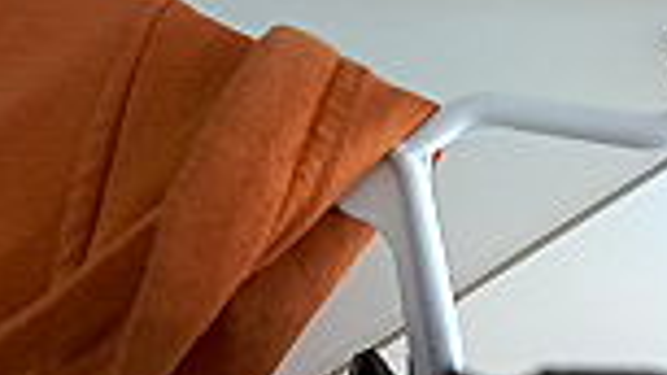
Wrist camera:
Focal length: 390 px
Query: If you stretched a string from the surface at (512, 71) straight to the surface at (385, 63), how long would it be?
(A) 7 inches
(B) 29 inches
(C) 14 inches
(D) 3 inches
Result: D
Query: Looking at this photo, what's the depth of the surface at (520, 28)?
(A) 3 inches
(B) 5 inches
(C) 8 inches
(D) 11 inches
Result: D
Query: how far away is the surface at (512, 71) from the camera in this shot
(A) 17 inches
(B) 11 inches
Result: B
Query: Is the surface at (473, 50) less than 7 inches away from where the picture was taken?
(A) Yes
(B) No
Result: B
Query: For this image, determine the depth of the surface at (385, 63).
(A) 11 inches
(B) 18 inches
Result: A
